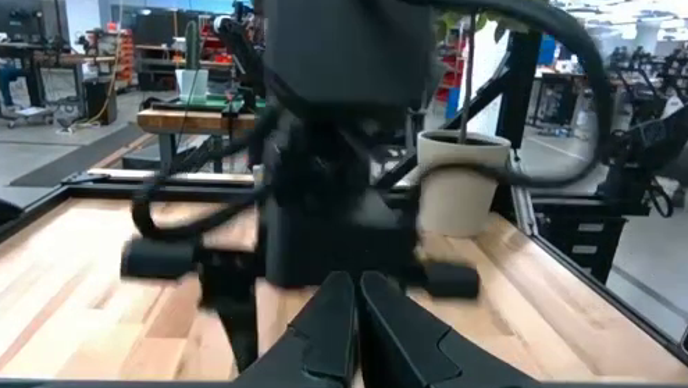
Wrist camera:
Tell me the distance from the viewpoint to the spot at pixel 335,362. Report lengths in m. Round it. 0.06 meters.
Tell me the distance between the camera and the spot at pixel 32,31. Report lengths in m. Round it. 4.85 meters.
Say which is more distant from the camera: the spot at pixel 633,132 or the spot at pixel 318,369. The spot at pixel 633,132.
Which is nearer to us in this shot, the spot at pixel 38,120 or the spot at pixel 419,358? The spot at pixel 419,358.
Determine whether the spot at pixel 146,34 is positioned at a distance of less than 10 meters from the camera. Yes.
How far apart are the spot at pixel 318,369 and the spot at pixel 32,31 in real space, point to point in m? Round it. 6.17 meters.
